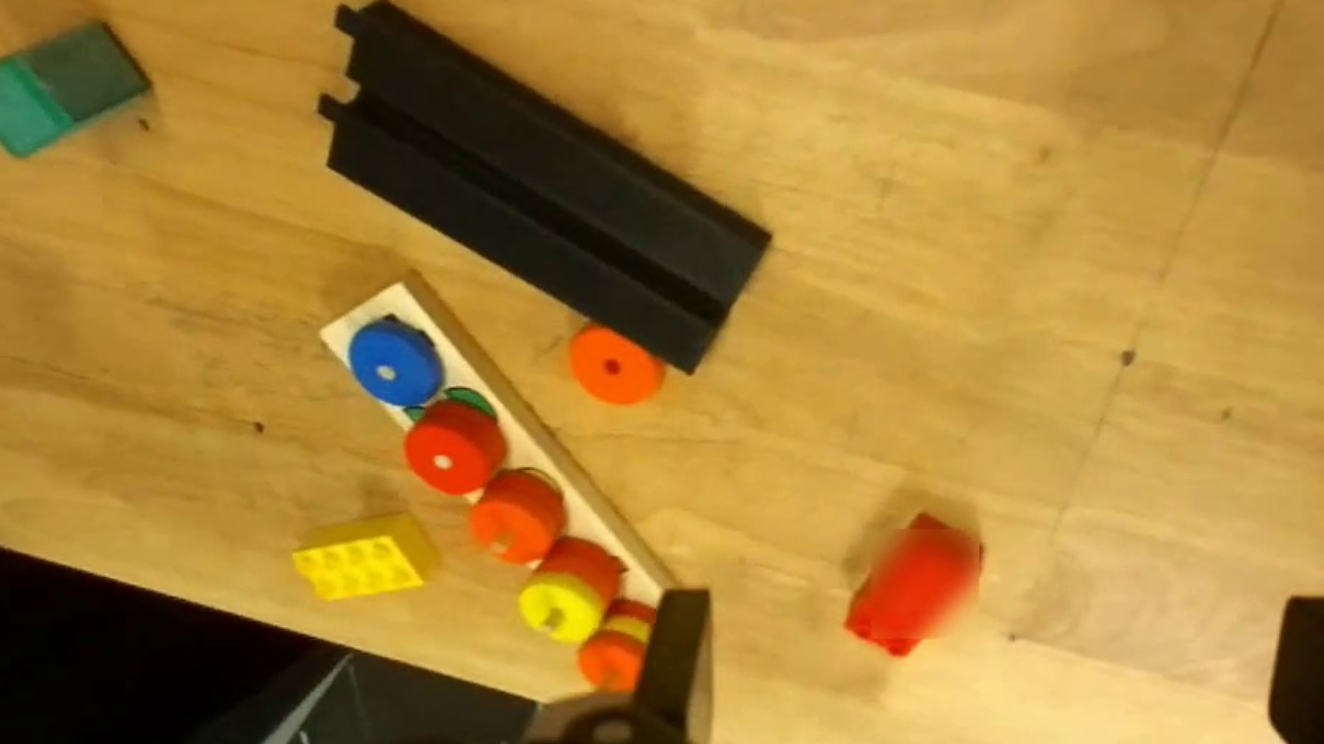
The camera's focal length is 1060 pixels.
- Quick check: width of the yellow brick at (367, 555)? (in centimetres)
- 3.9 centimetres.
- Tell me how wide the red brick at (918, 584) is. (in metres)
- 0.039 metres.
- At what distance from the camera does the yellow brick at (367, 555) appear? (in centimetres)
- 50.3 centimetres.
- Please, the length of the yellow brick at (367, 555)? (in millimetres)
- 69 millimetres.
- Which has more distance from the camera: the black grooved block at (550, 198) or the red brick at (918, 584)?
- The red brick.
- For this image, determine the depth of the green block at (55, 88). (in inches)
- 14.3 inches.
